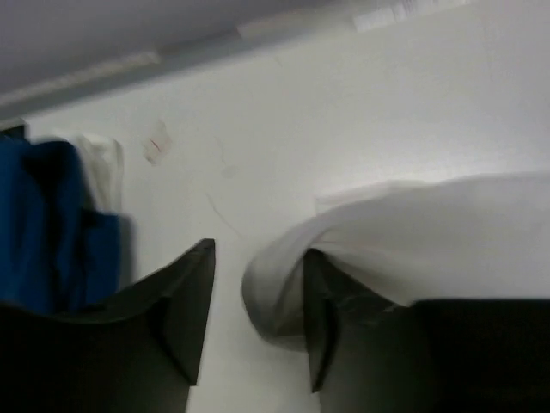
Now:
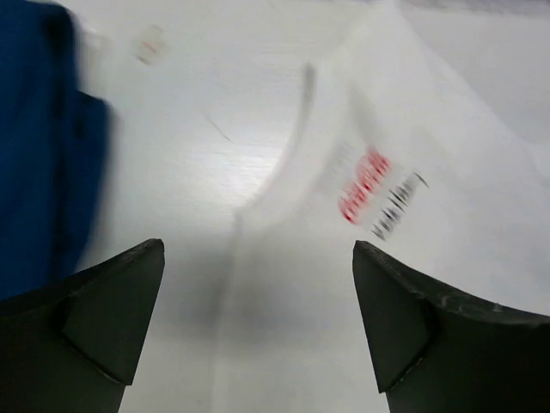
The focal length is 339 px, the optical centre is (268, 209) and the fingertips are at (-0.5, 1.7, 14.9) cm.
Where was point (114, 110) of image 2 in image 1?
[127, 220]
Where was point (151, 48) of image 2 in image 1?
[157, 146]
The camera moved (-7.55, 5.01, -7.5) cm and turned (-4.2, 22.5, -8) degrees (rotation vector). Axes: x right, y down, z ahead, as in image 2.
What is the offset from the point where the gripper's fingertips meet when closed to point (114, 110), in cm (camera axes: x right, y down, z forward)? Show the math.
Same point in image 1: (127, 220)
Lens distortion: small
Without the rotation = (127, 220) rotated by (4.2, -22.5, 8) degrees = (-71, 157)
Parallax in x = -71 - 114 = -185 px
Pixels from centre = -71 - 268 = -339 px
Depth = (focal length * move right - pixels from centre * move ahead) / parallax = (339 * (-7.55) - (-339) * (-7.5)) / (-185) = (-2559.45 - 2542.5) / (-185) = -5101.95 / (-185) = 27.6 cm
Right of the camera ~ -12.7 cm
Down from the camera ~ -8.2 cm
From the fingertips = (right, down, depth) - fingertips = (-12.7, -8.2, 27.6) - (-0.5, 1.7, 14.9) = (-12.2, -9.9, 12.7) cm
Is that point where the fingertips would close? no
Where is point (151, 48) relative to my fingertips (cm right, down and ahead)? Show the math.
Same point in image 1: (157, 146)
Lens distortion: small
Without the rotation = (157, 146) rotated by (4.2, -22.5, 8) degrees = (-11, 71)
Parallax in x = -11 - 151 = -162 px
Pixels from centre = -11 - 268 = -279 px
Depth = (focal length * move right - pixels from centre * move ahead) / parallax = (339 * (-7.55) - (-279) * (-7.5)) / (-162) = (-2559.45 - 2092.5) / (-162) = -4651.95 / (-162) = 28.7 cm
Right of the camera ~ -10.0 cm
Down from the camera ~ -13.8 cm
From the fingertips = (right, down, depth) - fingertips = (-10.0, -13.8, 28.7) - (-0.5, 1.7, 14.9) = (-9.5, -15.5, 13.8) cm
Is that point where the fingertips would close? no
